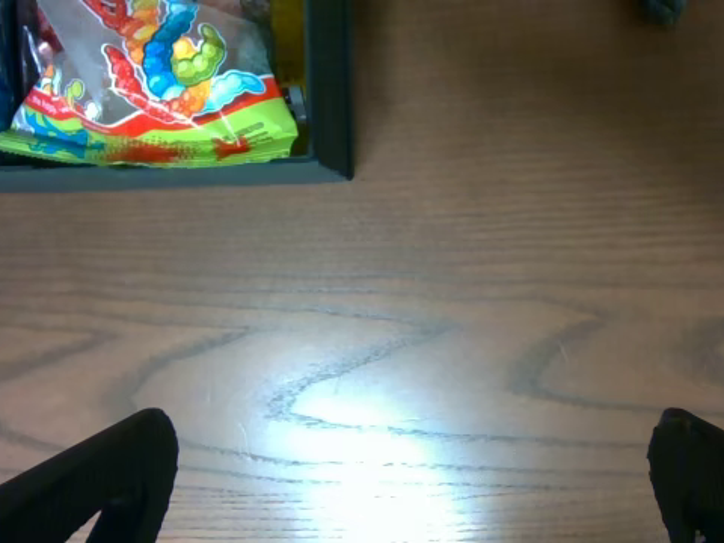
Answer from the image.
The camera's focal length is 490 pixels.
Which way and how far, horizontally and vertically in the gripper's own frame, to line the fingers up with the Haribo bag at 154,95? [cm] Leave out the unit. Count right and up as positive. [-9.3, 5.5]
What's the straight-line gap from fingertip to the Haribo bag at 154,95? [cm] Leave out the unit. 15.8
